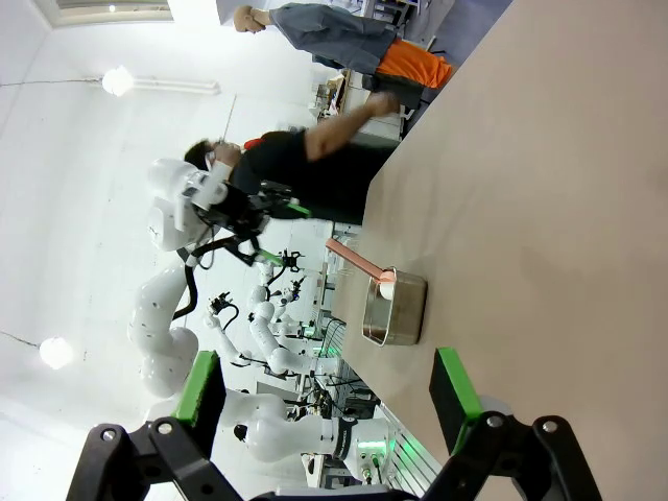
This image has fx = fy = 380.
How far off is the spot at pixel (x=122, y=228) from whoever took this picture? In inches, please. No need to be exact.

160 in

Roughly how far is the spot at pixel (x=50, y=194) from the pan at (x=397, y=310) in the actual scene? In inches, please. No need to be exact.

188 in

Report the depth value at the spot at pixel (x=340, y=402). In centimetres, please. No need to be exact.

208 cm

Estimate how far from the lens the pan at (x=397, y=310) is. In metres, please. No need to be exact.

0.55 m

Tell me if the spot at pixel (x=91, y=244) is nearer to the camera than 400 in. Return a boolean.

True

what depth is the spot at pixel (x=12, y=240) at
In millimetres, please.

3374 mm

